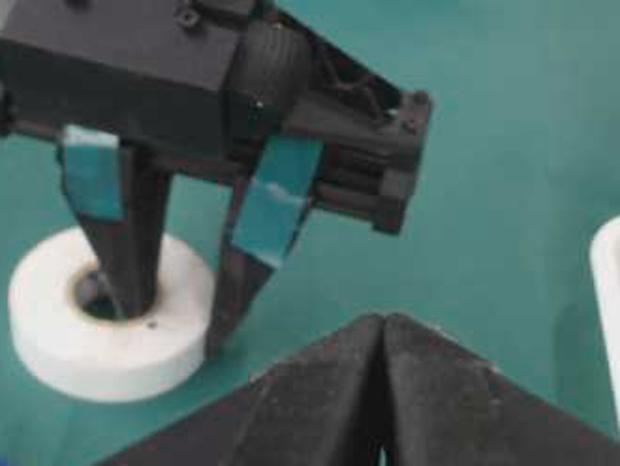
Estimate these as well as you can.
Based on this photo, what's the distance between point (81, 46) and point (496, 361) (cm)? It's about 21.8 cm.
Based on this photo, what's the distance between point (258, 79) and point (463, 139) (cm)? It's about 25.5 cm.
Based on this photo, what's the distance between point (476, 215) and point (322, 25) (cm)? It's about 15.2 cm.
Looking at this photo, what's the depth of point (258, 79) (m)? It's 0.339 m away.
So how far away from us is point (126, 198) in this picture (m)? That's 0.386 m.
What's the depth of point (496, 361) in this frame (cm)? I'd estimate 47.5 cm.
